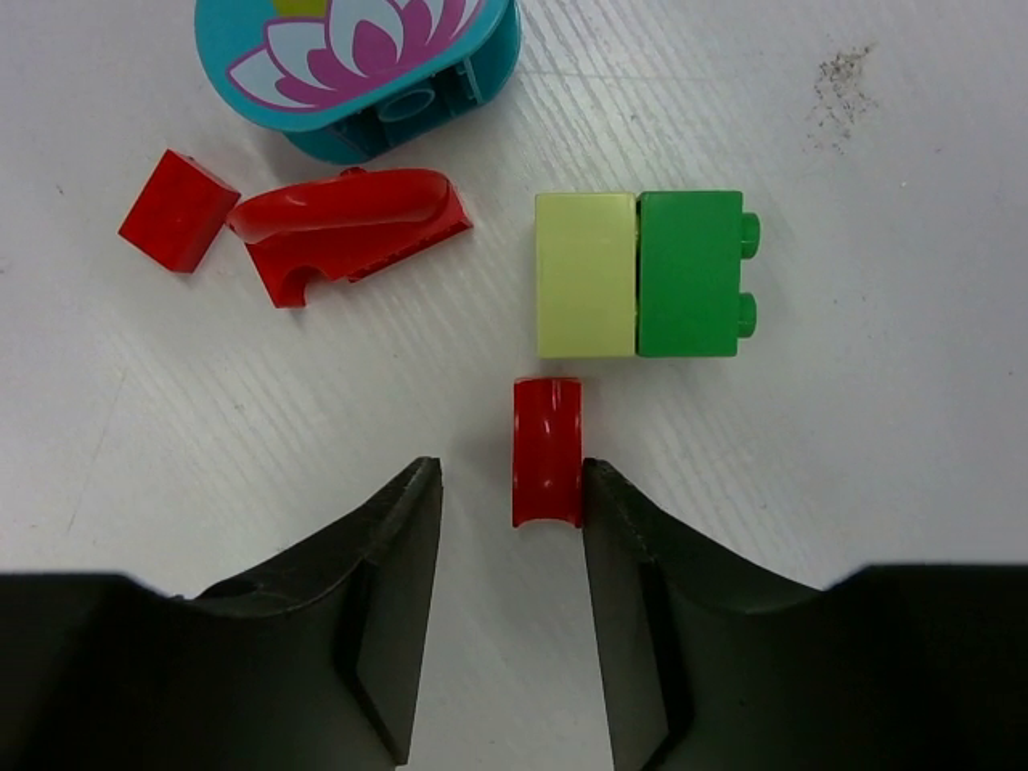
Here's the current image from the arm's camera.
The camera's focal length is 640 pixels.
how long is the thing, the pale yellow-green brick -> 1.2 in
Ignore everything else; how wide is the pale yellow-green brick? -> 0.7 in
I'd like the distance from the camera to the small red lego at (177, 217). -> 5.8 in
